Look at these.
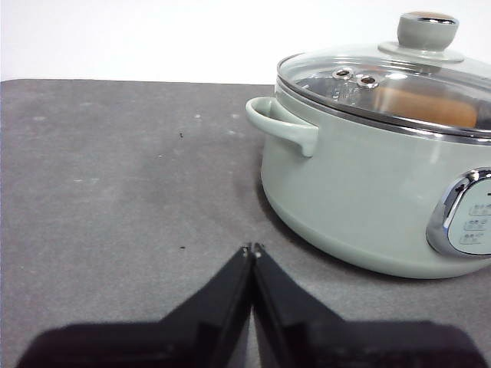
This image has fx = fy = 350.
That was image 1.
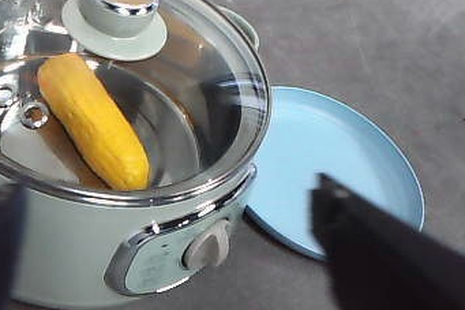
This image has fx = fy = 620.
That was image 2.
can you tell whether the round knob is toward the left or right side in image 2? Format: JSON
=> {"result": "left"}
